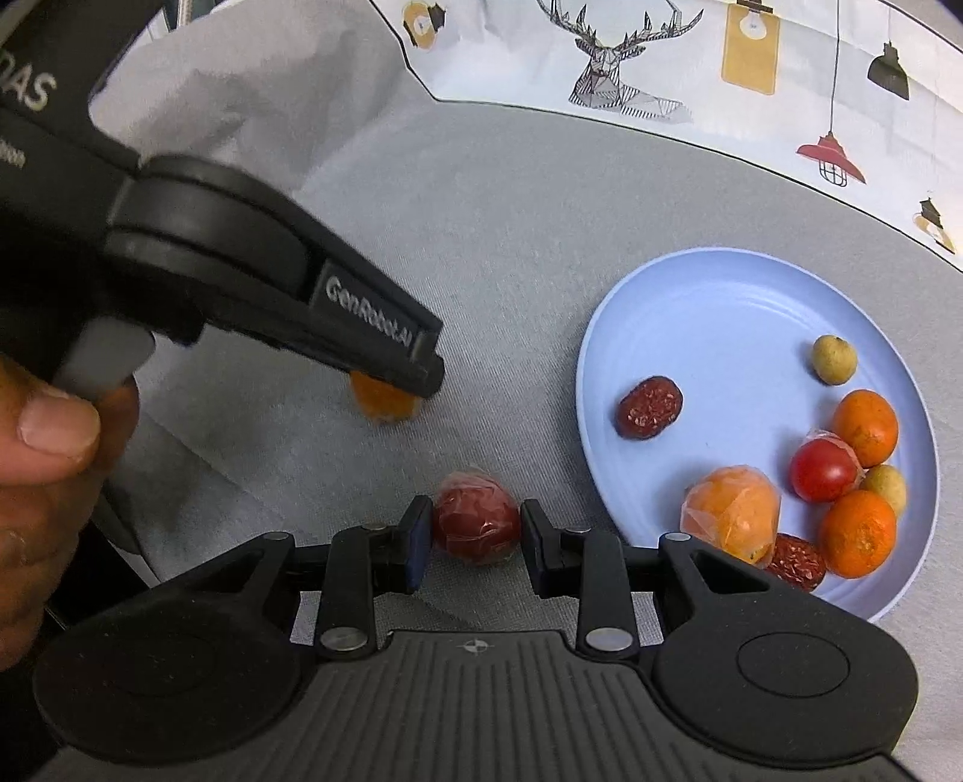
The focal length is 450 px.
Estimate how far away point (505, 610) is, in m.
0.160
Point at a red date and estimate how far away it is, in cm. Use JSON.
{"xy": [649, 407], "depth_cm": 17.7}
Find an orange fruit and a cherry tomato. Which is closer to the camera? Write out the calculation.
Orange fruit: pixel (382, 406), depth ≈ 18.8 cm
Cherry tomato: pixel (824, 469), depth ≈ 14.6 cm
Comparison: 14.6 < 18.8
Closer: cherry tomato
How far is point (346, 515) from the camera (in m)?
0.186
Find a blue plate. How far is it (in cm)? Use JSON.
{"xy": [722, 301], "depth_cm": 21.7}
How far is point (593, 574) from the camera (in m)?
0.077
